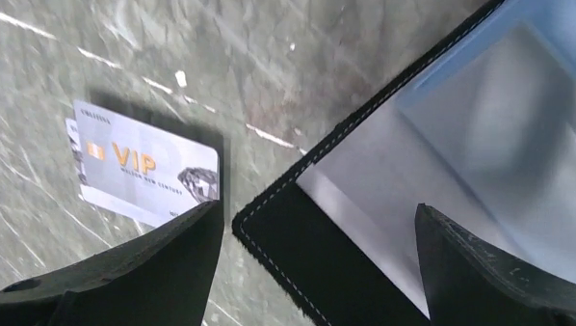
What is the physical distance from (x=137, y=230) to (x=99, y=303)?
20.3 cm

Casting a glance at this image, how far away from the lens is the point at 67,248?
1.031 feet

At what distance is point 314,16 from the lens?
156 millimetres

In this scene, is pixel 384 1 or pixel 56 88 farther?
pixel 56 88

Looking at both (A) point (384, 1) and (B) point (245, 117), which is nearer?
(A) point (384, 1)

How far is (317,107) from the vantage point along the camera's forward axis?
173 mm

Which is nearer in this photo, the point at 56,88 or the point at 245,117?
the point at 245,117

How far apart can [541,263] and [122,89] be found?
0.207 m

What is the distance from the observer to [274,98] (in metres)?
0.180

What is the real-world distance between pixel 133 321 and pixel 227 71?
0.121 meters

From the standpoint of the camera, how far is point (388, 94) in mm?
151

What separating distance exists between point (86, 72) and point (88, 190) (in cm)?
7.0

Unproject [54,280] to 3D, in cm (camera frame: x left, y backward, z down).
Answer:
(4.3, -8.2, 2.2)

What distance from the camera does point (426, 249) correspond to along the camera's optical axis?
0.127 meters

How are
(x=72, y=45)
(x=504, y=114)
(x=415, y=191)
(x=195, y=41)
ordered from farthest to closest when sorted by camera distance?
1. (x=72, y=45)
2. (x=195, y=41)
3. (x=415, y=191)
4. (x=504, y=114)

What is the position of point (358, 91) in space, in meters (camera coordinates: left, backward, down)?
(-0.028, -0.161, -0.028)

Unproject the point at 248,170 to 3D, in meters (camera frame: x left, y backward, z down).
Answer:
(0.019, -0.205, 0.003)

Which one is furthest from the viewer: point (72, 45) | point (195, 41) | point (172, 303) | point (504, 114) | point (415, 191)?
point (72, 45)

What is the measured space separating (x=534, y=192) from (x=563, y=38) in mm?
55

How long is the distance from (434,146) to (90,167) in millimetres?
188

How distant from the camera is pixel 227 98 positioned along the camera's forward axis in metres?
0.191

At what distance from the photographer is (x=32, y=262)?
1.144 ft

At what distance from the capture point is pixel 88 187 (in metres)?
0.254
